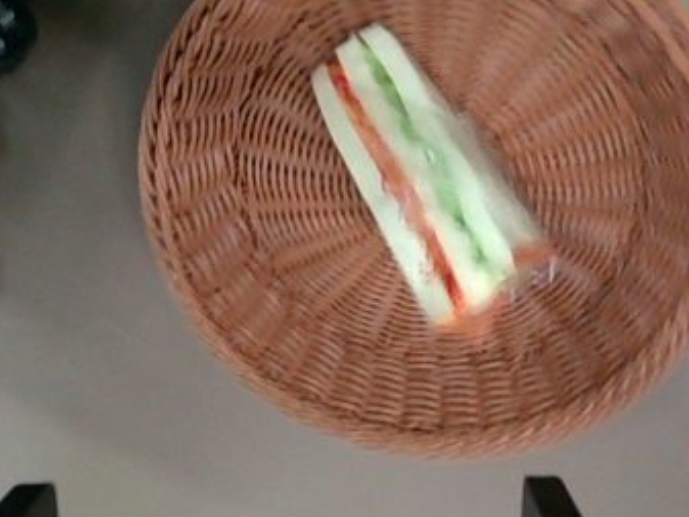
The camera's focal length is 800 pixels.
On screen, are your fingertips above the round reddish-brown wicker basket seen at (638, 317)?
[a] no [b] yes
[a]
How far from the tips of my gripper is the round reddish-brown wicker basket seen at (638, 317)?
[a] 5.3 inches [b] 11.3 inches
[b]
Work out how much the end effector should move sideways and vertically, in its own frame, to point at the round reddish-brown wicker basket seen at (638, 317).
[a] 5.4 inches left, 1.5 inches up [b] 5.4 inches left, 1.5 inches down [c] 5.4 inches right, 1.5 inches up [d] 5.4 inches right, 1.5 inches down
[d]
